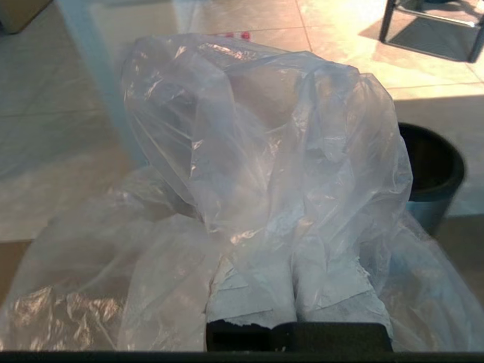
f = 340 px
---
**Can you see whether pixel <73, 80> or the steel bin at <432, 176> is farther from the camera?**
Pixel <73, 80>.

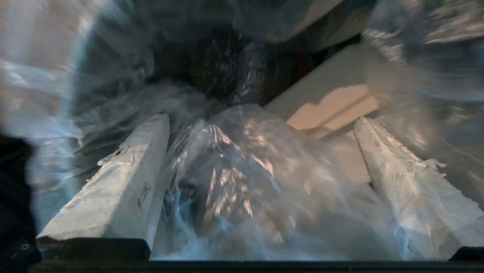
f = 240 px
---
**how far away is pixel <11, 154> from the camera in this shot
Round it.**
31 centimetres.

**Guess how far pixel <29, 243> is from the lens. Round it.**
26 centimetres.

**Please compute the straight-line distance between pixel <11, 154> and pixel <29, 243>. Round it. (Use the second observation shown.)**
12 centimetres.

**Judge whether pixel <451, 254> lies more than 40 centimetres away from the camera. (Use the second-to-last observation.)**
Yes.

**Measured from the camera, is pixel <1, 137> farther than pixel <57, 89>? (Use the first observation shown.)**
No.

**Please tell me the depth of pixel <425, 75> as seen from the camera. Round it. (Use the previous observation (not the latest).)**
134 centimetres.

